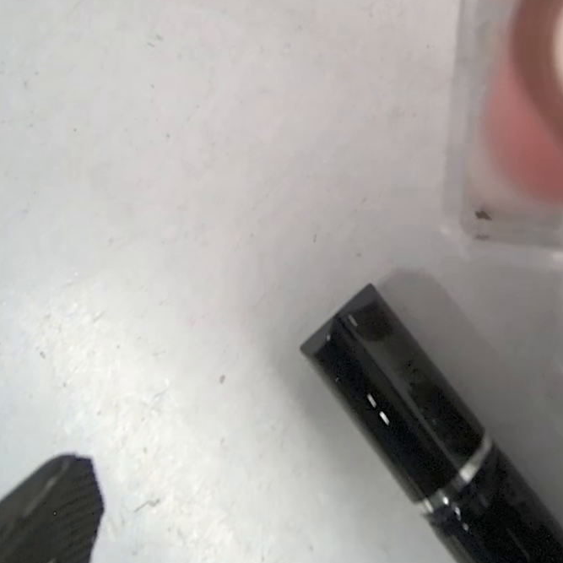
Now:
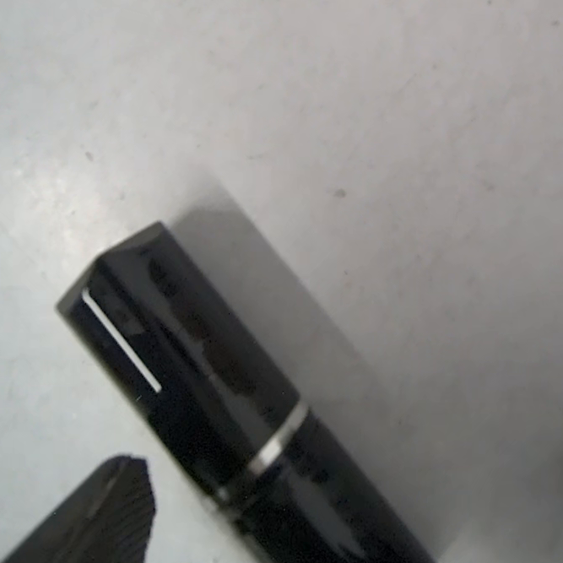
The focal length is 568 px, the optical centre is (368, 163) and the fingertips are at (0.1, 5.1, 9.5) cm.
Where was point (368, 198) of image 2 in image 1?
[237, 382]
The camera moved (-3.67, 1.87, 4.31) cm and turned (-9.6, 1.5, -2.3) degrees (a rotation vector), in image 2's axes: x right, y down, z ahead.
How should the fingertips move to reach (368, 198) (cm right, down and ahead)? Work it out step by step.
Same point in image 1: (237, 382)
Lens distortion: small
With the camera's turn undone = (237, 382) rotated by (9.6, -1.5, 2.3) degrees = (221, 274)
Shift in x = 221 − 368 = -147 px
Pixels from centre = 221 − 368 = -147 px
Depth = (focal length × move right − pixels from centre × move ahead) / shift = (568 × (-3.67) − (-147) × 4.31) / (-147) = (-2084.56 − (-633.57)) / (-147) = -1450.99 / (-147) = 9.9 cm
Right of the camera = (x − centre x) × depth / focal length = (368 − 368) × 9.9 / 568 = 0.0 cm
Down from the camera = (y − centre y) × depth / focal length = (198 − 163) × 9.9 / 568 = 0.6 cm
Offset = (right, down, depth) − fingertips = (0.0, 0.6, 9.9) − (0.1, 5.1, 9.5) = (-0.1, -4.5, 0.4) cm
Between the fingers? no
